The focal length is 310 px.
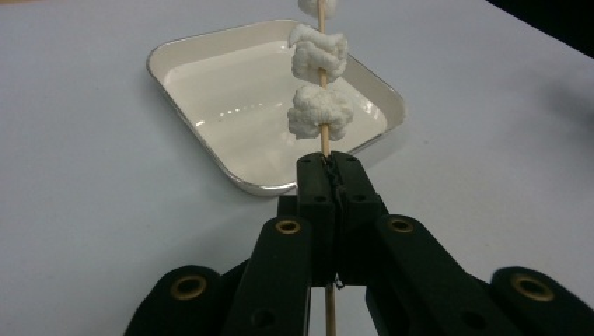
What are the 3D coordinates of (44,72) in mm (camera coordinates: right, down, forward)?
(-178, -68, 212)

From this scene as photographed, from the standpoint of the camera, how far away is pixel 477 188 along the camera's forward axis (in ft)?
0.71

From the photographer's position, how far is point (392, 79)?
28.3 centimetres

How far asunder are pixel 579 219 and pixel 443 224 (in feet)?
0.36

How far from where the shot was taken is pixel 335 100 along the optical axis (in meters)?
0.09

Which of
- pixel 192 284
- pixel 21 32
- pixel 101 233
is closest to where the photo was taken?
pixel 192 284

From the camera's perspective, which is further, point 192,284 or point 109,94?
point 109,94

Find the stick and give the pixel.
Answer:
(324, 143)

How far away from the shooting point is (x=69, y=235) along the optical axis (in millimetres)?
149

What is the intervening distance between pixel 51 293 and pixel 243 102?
0.15m

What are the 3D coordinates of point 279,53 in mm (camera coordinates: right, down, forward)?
(-16, -102, 271)

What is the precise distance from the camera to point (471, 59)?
33.4cm

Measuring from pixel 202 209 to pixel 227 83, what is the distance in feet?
0.36

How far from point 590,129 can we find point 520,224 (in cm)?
17.4

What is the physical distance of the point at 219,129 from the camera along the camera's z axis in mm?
205

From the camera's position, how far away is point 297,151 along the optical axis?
205 millimetres

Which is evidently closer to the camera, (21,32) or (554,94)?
(21,32)

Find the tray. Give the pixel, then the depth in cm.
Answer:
(182, 69), 23.5 cm

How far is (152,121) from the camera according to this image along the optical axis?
20.2 cm
